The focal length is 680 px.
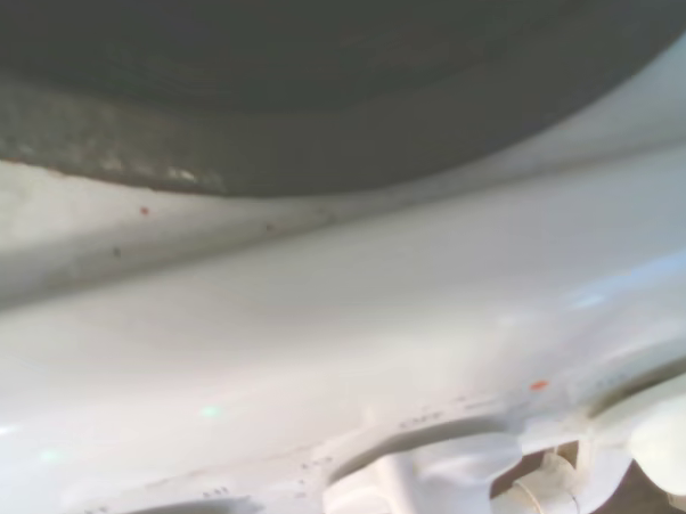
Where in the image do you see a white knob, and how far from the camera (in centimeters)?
(431,486), 14.8 centimeters

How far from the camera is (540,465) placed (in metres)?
0.271

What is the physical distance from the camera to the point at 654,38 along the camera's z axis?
126 millimetres

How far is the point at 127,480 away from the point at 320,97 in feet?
0.246

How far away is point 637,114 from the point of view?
0.125 meters

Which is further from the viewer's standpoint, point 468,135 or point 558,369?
point 558,369

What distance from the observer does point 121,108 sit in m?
0.110

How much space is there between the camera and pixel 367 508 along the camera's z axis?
15.2 cm

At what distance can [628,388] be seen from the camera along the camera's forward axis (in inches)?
6.47

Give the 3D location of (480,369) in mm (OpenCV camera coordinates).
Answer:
(26, 21, 127)

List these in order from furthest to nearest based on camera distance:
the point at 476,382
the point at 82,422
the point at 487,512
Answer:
the point at 487,512 → the point at 476,382 → the point at 82,422

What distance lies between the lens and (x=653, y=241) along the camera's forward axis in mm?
119

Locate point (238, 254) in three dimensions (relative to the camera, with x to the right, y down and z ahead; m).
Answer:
(-0.017, 0.000, 0.109)

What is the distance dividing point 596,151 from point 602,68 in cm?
1.4

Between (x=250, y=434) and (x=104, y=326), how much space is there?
3.3cm

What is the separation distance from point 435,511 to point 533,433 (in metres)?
0.042

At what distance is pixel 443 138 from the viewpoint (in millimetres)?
117

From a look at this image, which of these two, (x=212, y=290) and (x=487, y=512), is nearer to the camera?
(x=212, y=290)
